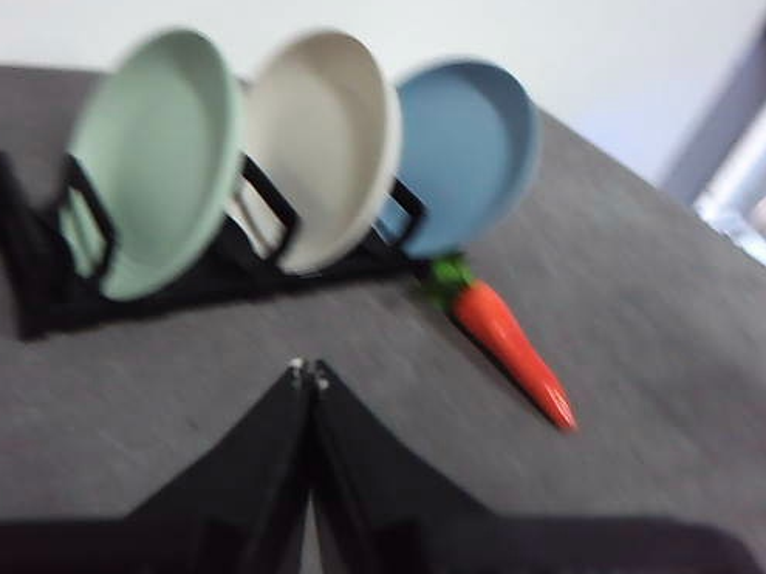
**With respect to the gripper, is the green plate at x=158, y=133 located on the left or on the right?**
Left.

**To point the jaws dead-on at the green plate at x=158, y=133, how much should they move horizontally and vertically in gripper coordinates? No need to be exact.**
Left by 11 centimeters, down by 4 centimeters.

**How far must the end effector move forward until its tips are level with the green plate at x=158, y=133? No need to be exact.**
41 centimeters.

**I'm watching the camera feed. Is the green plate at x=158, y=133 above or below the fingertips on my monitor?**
Above.

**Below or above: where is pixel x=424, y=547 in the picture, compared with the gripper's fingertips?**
Below.

